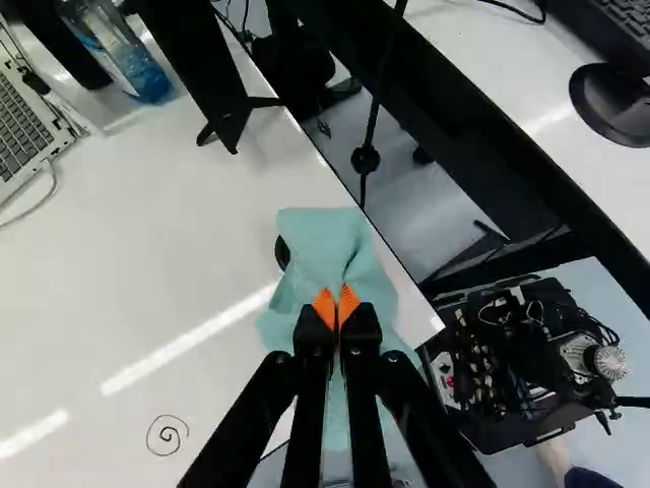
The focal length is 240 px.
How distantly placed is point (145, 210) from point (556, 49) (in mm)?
518

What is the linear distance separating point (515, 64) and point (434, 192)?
107.8cm

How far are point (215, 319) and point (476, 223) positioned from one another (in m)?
1.221

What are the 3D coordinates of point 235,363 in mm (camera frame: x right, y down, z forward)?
(-125, 138, 304)

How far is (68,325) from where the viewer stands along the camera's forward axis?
0.315 meters

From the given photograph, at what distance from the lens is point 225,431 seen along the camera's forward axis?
90 mm

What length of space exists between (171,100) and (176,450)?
1.699ft

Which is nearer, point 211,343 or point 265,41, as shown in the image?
point 211,343

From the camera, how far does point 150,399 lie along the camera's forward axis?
294 millimetres

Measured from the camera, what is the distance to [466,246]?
1.150 metres

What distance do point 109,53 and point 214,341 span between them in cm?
42.0

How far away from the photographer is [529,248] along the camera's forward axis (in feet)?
1.529

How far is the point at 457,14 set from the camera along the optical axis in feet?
0.728

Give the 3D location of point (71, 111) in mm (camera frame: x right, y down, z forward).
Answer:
(-382, -206, 336)

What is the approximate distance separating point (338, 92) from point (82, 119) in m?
1.226

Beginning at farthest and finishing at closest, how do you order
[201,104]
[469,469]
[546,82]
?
1. [201,104]
2. [546,82]
3. [469,469]

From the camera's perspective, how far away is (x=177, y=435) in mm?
285

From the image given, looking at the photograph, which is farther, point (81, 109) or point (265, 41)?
point (265, 41)

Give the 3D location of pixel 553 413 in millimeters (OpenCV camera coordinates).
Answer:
(765, 559, 827)

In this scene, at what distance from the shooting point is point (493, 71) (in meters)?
0.205

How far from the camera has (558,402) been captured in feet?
2.712

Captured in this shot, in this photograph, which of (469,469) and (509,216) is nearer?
(469,469)

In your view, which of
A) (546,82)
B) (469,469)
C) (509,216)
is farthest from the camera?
(509,216)
